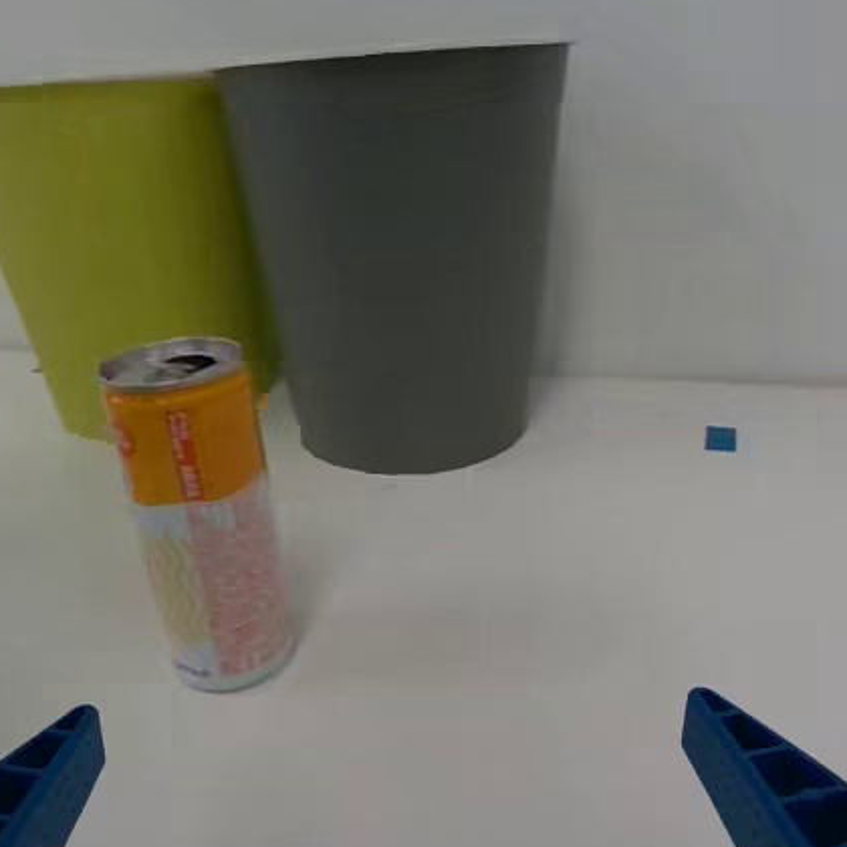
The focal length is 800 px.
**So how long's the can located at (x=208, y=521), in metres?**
Looks like 0.138 metres.

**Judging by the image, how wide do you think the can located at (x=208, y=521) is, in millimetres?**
I'd estimate 49 millimetres.

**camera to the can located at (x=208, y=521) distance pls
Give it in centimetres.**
Maybe 27.9 centimetres.

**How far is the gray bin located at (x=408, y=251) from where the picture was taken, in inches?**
16.1 inches, roughly.

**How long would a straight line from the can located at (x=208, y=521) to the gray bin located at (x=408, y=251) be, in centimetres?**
Straight line: 20.2 centimetres.

